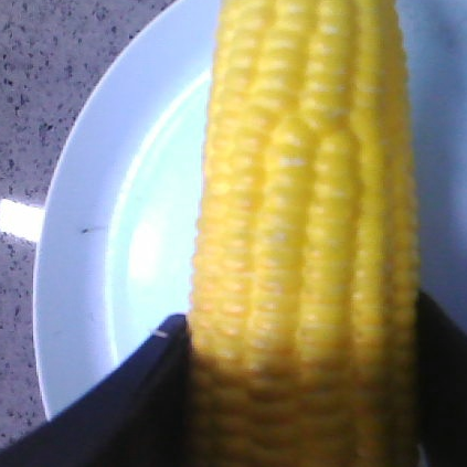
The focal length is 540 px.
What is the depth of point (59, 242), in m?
0.181
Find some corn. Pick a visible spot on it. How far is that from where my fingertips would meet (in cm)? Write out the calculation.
Where the fingertips would meet: pixel (307, 351), depth ≈ 11.7 cm
Corn: pixel (305, 282), depth ≈ 9.1 cm
Forward = object depth − fingertip depth = 9.1 − 11.7 = -2.6 cm
Right of the fingertips ≈ -0.1 cm
Down from the fingertips ≈ -1.9 cm
Straight-line distance = √(forward² + right² + down²) = √((-2.6)² + (-0.1)² + (-1.9)²) = 3.2 cm
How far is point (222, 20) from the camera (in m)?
0.112
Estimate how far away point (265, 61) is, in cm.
10.0
